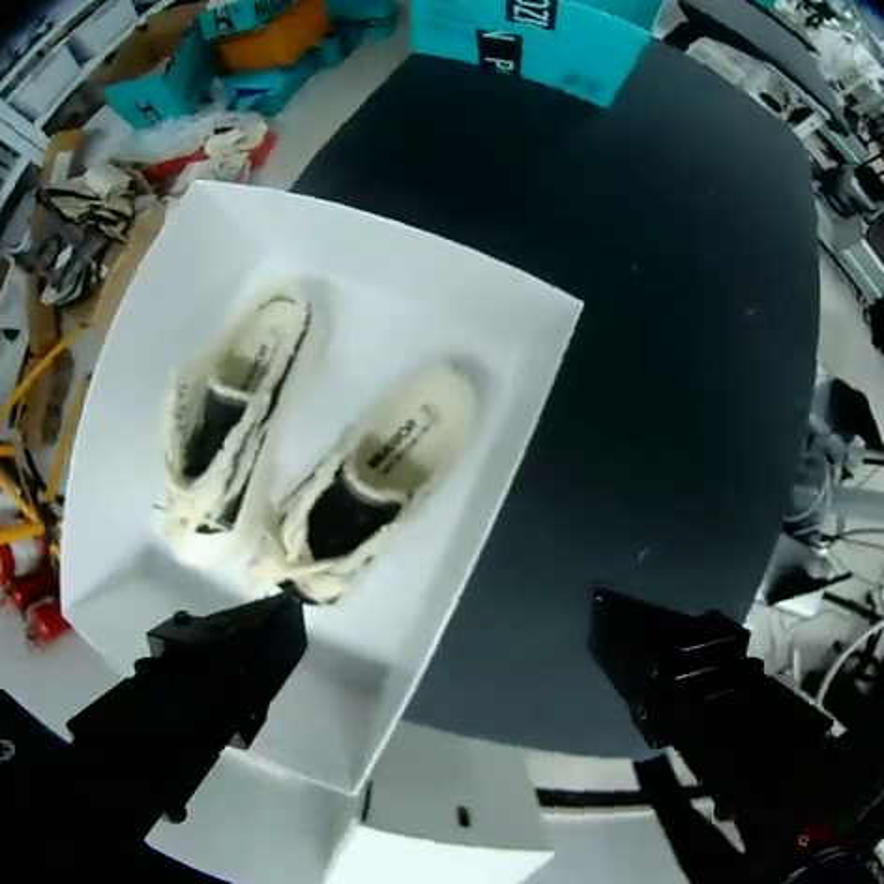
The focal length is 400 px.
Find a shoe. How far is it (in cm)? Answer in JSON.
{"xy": [390, 459], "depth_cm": 31.8}
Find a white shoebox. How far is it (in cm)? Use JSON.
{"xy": [403, 298], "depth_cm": 32.7}
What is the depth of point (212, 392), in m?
0.27
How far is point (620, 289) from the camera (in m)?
0.34
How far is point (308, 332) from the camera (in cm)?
33.4
